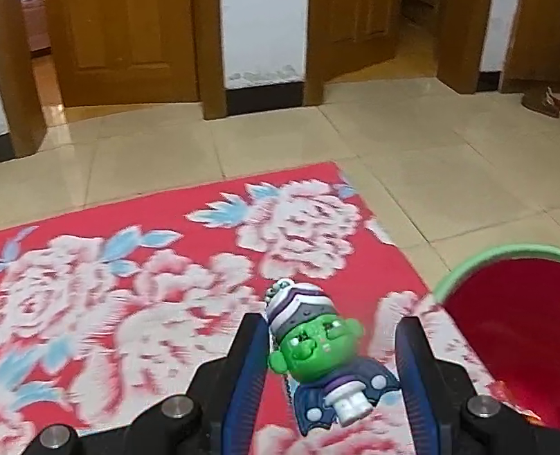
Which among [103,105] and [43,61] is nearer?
[103,105]

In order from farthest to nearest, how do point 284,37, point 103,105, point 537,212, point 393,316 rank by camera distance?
point 103,105 → point 284,37 → point 537,212 → point 393,316

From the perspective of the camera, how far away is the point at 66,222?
0.40m

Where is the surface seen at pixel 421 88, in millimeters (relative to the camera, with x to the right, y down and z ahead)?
(750, -748, 2111)

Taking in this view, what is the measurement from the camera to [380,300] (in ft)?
1.03

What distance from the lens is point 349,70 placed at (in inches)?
88.02

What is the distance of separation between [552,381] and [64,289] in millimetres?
539

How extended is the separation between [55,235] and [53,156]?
149.4 centimetres

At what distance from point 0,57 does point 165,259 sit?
163.0 centimetres

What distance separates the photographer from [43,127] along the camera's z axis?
1788 mm

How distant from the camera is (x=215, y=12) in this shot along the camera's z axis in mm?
1540

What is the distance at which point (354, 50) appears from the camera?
7.203 ft

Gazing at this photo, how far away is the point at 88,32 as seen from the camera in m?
1.76

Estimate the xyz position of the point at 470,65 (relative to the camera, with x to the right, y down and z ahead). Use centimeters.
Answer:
(100.1, -87.4, 199.8)

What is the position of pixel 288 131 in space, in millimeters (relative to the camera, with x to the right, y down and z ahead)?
(33, -389, 1708)

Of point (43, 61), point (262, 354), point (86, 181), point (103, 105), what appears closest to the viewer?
point (262, 354)

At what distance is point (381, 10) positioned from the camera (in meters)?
2.18

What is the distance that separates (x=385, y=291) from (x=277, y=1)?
157.6 cm

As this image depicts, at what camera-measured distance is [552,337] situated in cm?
39.8

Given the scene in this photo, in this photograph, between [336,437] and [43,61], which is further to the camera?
[43,61]

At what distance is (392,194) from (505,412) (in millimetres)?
1343

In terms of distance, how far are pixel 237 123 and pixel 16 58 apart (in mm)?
1041
